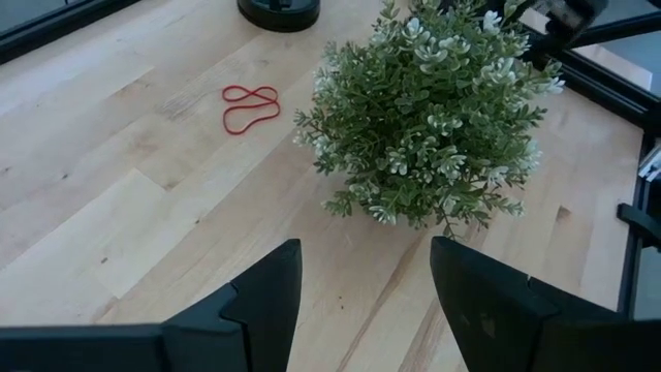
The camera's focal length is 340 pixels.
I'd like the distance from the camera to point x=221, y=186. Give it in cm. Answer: Roughly 35.1 centimetres.
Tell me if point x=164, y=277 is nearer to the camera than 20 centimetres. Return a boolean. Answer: false
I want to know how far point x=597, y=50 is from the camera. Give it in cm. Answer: Roughly 60.9 centimetres.
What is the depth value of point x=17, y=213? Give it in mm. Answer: Around 300 millimetres.
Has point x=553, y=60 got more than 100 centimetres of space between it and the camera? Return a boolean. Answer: false
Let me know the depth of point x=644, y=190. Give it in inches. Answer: 18.4 inches or so.
